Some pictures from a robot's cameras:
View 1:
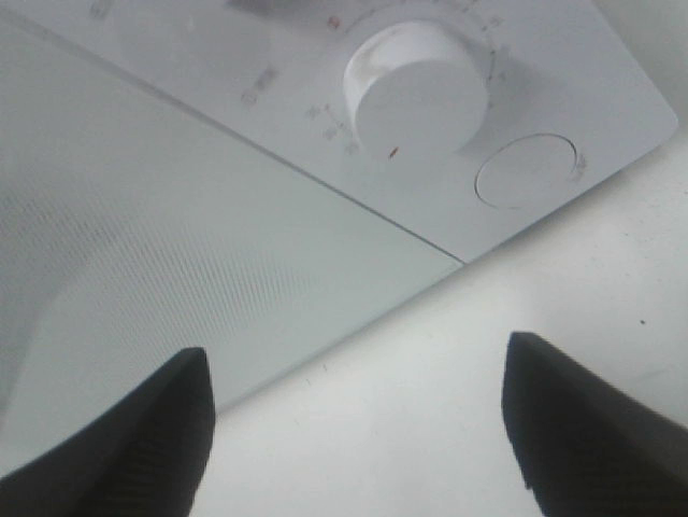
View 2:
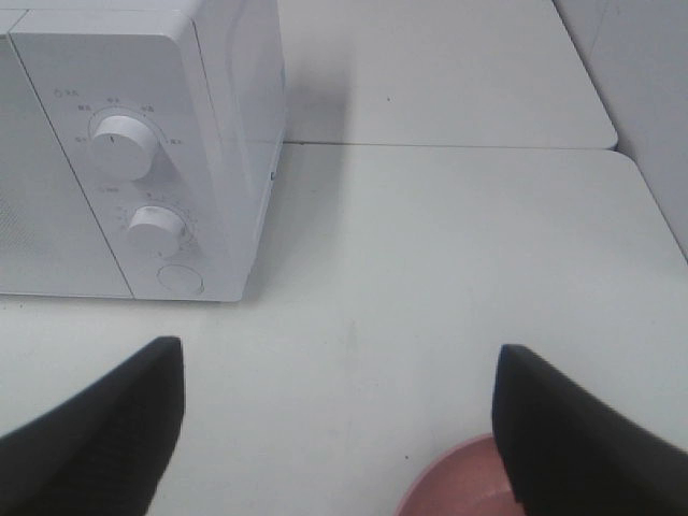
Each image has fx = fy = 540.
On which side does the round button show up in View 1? right
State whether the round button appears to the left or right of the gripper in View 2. left
